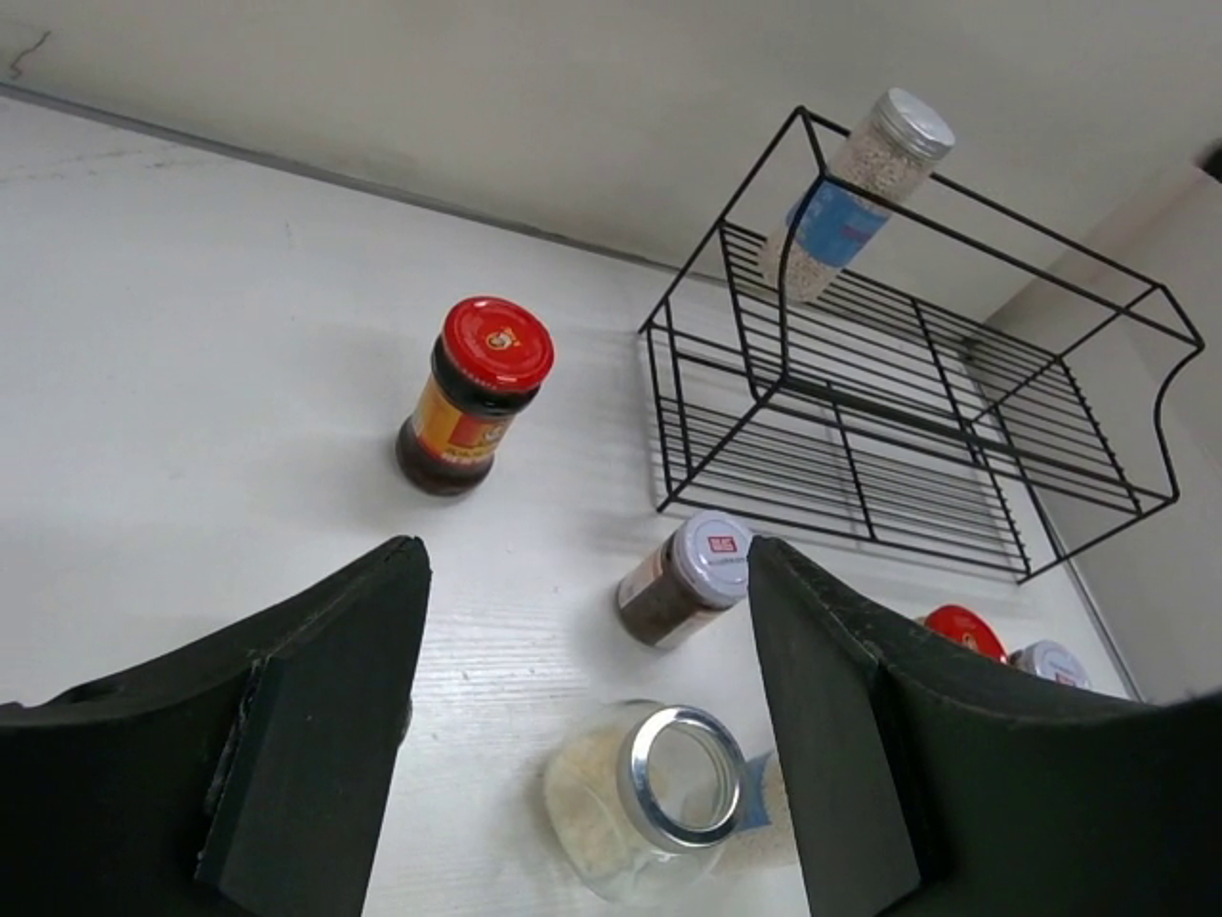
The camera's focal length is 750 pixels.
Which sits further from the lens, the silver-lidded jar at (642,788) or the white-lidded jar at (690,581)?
The white-lidded jar
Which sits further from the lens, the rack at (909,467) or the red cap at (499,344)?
The rack
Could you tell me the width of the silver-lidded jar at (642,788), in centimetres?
About 10.9 centimetres
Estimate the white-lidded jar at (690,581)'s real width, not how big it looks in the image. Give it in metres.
About 0.054 metres
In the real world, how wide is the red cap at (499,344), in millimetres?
About 62 millimetres
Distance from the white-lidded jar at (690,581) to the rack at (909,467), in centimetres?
About 41.7 centimetres
